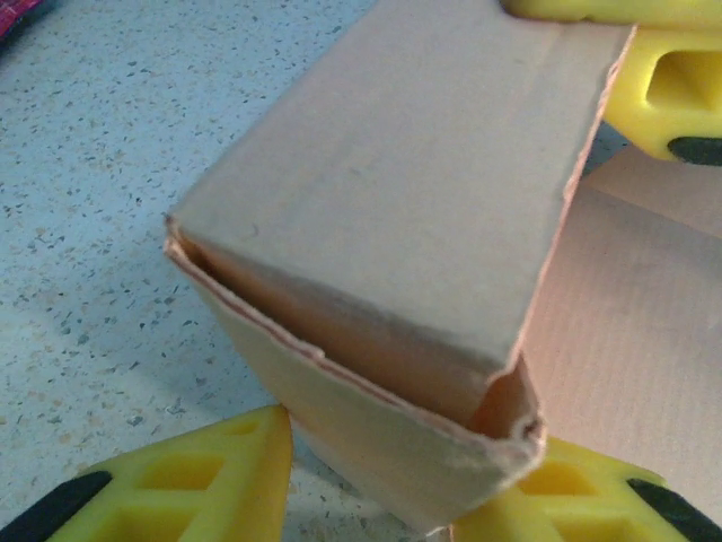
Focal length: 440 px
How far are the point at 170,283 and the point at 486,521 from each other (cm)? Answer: About 13.0cm.
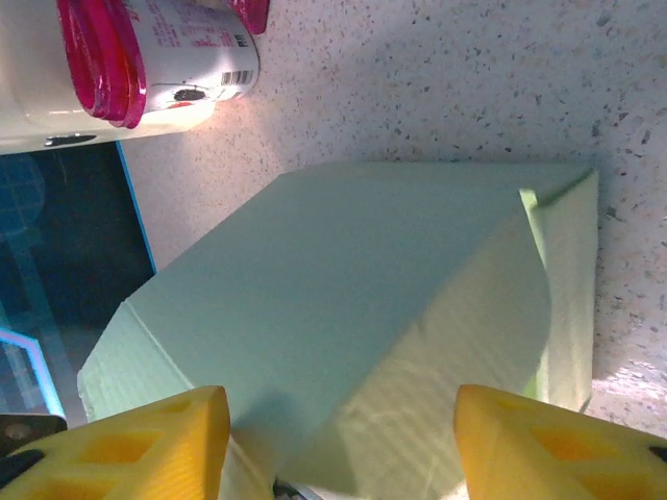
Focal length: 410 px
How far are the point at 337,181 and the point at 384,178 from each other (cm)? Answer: About 2.7cm.
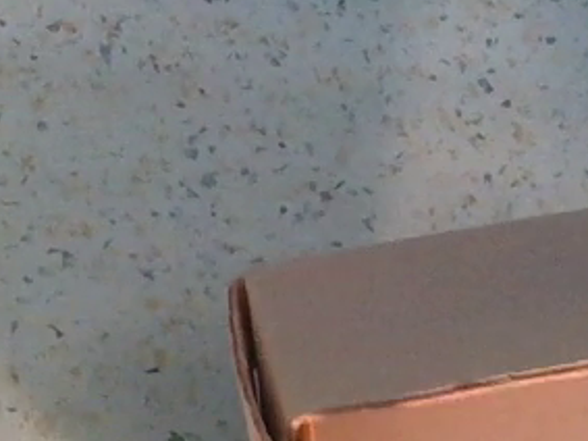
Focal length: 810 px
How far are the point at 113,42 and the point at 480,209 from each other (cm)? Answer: About 10.0cm.
